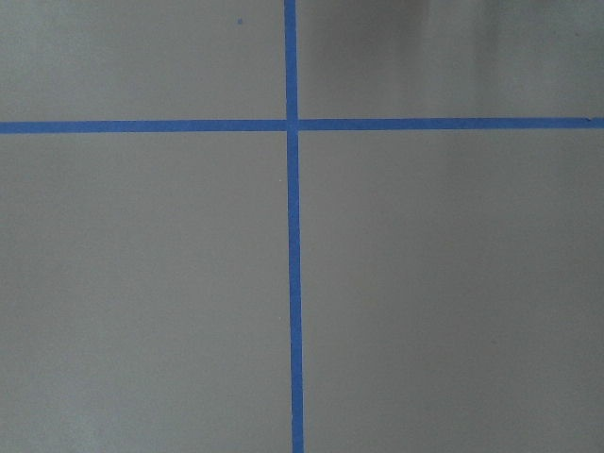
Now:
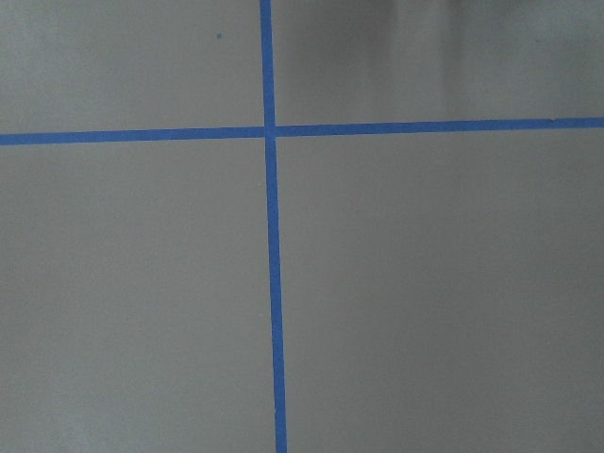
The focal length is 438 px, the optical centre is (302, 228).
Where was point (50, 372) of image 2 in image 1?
[58, 372]
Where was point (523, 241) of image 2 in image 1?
[554, 246]
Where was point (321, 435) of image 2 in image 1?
[339, 443]
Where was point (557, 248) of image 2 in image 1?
[589, 254]
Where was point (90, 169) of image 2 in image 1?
[101, 161]
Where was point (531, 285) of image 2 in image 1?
[561, 292]
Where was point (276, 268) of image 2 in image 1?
[295, 269]
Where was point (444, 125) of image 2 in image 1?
[476, 123]
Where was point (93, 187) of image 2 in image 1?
[105, 180]
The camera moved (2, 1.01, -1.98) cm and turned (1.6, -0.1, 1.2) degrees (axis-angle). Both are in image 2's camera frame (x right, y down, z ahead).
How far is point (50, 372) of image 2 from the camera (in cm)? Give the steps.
In image 1: (58, 372)
Lens distortion: small
With the camera's turn undone = (58, 372) rotated by (-1.6, 0.1, -1.2) degrees = (60, 391)
Shift in y = 391 - 372 = 19 px
Pixels from centre = 391 - 228 = 163 px
Depth = (focal length * move down - pixels from centre * move ahead) / shift = (438 * 1.01 - 163 * (-1.98)) / 19 = (442.38 - (-322.74)) / 19 = 765.12 / 19 = 40.3 cm
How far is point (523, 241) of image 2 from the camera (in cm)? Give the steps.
In image 1: (554, 246)
Lens distortion: small
With the camera's turn undone = (554, 246) rotated by (-1.6, 0.1, -1.2) degrees = (556, 253)
Shift in x = 556 - 523 = 33 px
Pixels from centre = 556 - 302 = 254 px
Depth = (focal length * move right - pixels from centre * move ahead) / shift = (438 * 2 - 254 * (-1.98)) / 33 = (876 - (-502.92)) / 33 = 1378.92 / 33 = 41.8 cm
